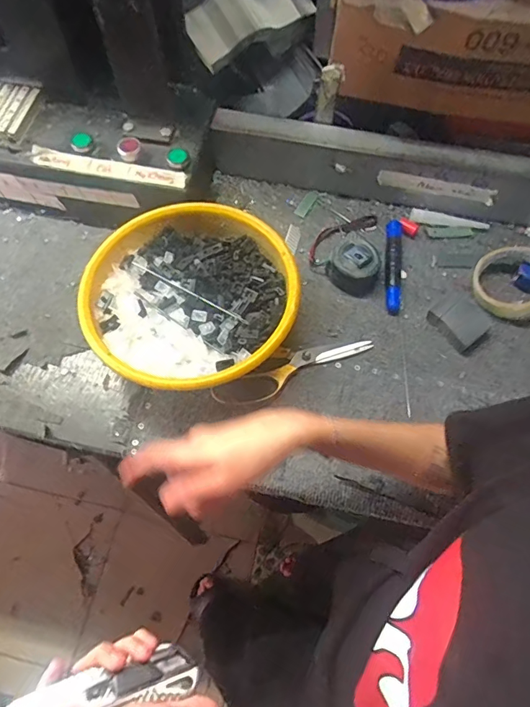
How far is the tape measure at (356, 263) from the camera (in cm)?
58.4
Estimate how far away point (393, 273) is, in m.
0.595
